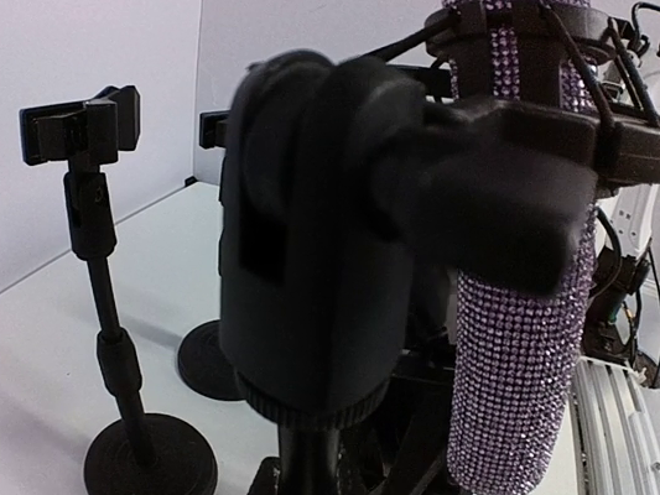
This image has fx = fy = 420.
Compute the depth of point column 618, row 339 in camera coordinates. (in centimeters)
Answer:
about 50.3 centimeters
How far would I have to move to get from point column 9, row 202 to point column 618, row 339 in a straight line, in centimeters?
Answer:
about 87.3 centimeters
Point column 108, row 243 is it farther from camera than point column 245, row 480? Return a boolean.
Answer:
false
Estimate the camera's range to point column 347, row 306. (in centimeters)
Answer:
about 5.0 centimeters
is point column 48, row 319 further away than 80 centimeters from cam
Return a boolean.
Answer:
false
Tell me how far into the scene point column 9, row 202 sits, measured from the camera. (in centimeters)
Answer:
about 45.2 centimeters
what is distance of point column 86, row 355 to the camera
(in centimeters)
Answer:
about 38.1 centimeters
